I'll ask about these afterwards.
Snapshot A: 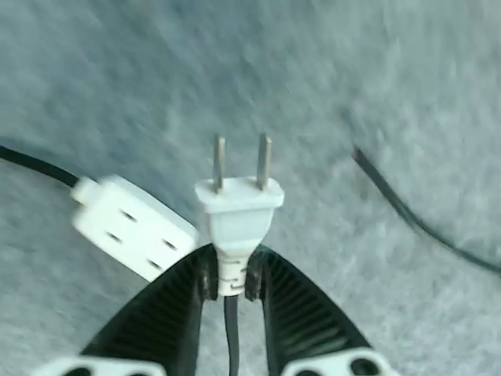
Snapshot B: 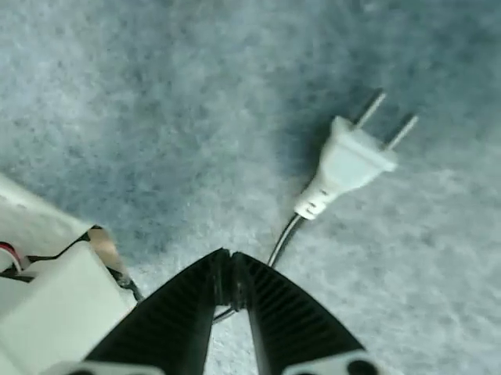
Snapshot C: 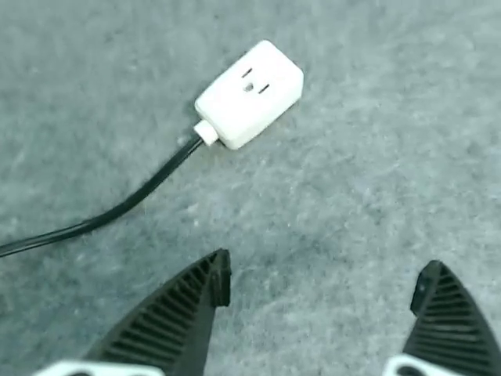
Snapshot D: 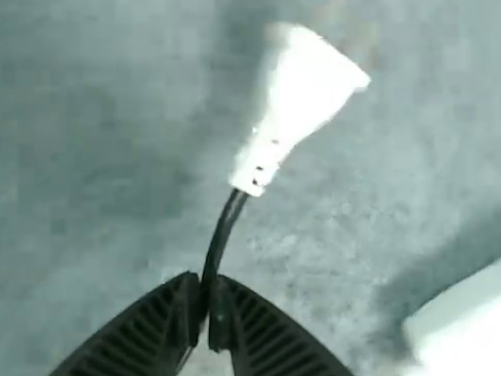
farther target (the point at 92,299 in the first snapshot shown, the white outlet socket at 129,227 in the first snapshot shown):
the point at 92,299 in the first snapshot shown
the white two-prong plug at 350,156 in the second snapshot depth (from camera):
4.9 in
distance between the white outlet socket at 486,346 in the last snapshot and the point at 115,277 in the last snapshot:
4.2 in
